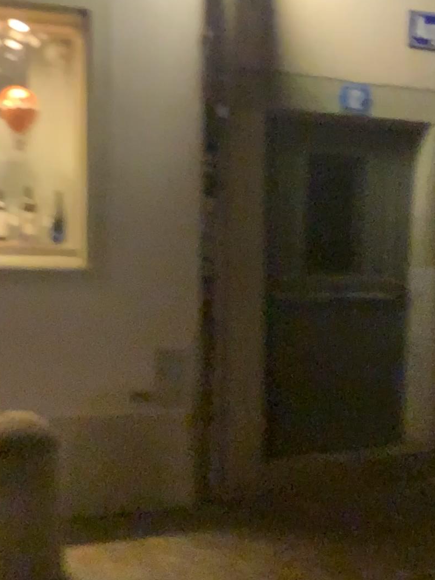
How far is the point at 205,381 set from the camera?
4699 millimetres

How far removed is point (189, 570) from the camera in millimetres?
3734

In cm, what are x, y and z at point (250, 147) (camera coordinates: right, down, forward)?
(18, -77, 476)

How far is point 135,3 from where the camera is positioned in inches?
173

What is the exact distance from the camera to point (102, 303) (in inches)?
174

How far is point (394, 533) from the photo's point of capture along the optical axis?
4.21 metres

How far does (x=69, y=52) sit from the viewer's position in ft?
14.4

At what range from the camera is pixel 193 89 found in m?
4.56

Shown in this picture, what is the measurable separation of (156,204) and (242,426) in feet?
4.30

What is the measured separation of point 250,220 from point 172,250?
50 centimetres

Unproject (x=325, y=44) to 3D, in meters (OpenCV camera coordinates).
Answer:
(0.59, -1.35, 4.84)

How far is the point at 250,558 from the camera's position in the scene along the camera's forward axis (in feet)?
12.7

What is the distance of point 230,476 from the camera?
482 centimetres

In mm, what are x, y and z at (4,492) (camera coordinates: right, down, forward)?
(-839, 796, 3539)

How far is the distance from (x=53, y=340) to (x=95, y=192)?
0.75 m
